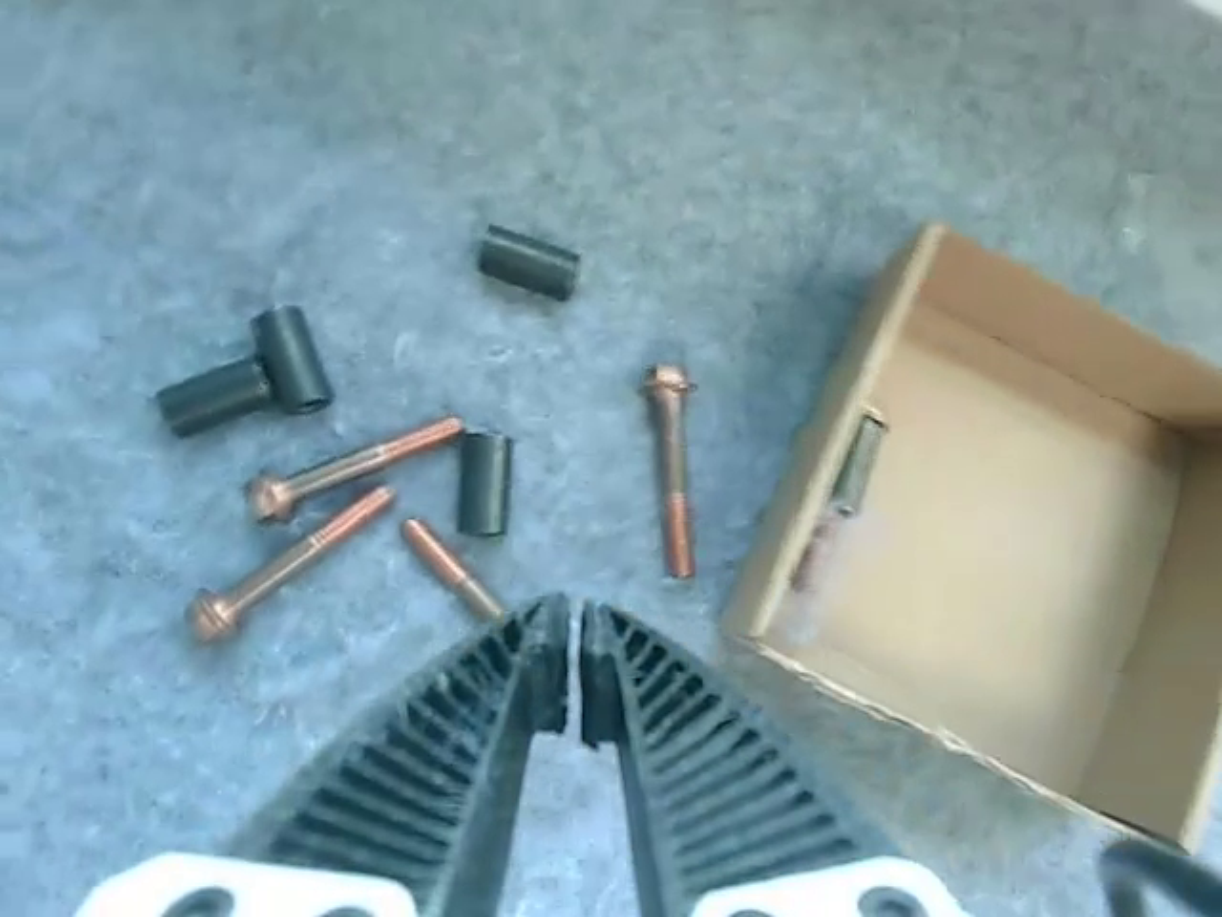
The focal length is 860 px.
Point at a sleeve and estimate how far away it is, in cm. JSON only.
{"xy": [527, 264], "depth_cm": 30.4}
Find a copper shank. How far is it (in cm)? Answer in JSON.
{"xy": [676, 478], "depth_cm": 30.5}
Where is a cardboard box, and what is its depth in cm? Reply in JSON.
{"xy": [1142, 721], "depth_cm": 30.3}
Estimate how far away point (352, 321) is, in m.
0.308
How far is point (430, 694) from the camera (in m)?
0.102
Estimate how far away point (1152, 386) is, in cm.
31.8
